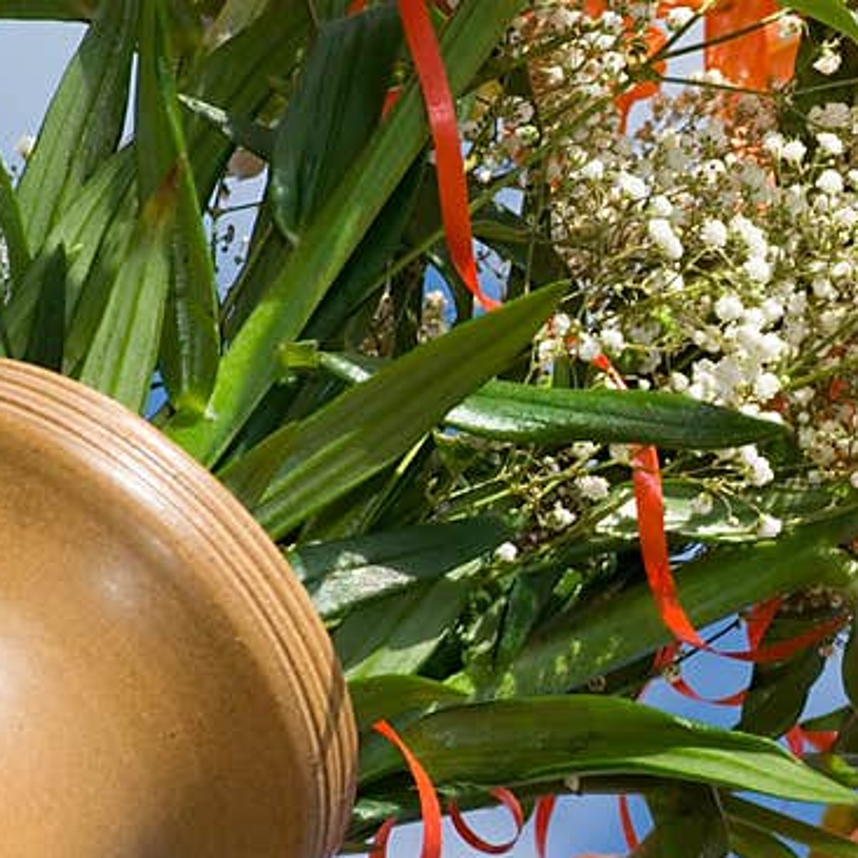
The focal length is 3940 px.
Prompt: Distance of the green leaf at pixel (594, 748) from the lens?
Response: Approx. 847 mm.

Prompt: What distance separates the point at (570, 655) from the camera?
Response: Approx. 870 mm.

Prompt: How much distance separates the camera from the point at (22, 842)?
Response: Approx. 763 mm.

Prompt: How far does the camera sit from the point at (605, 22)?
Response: Approx. 853 mm.

